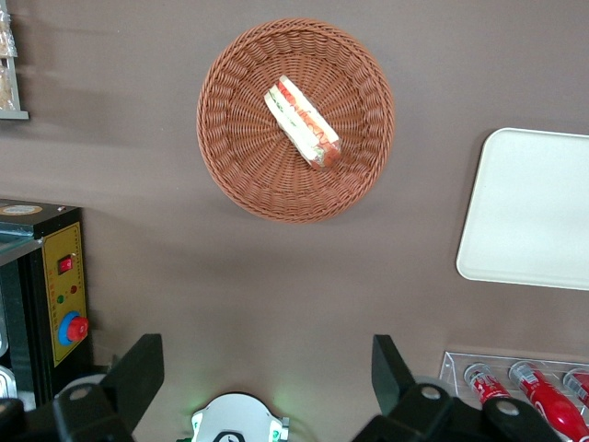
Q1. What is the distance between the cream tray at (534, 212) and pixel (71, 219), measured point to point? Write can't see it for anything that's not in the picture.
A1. 796mm

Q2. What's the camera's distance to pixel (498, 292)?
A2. 658mm

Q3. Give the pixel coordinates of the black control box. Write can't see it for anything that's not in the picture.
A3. (55, 286)

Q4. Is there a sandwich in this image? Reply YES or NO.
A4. YES

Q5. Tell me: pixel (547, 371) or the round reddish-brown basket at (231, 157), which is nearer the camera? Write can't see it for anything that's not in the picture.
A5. the round reddish-brown basket at (231, 157)

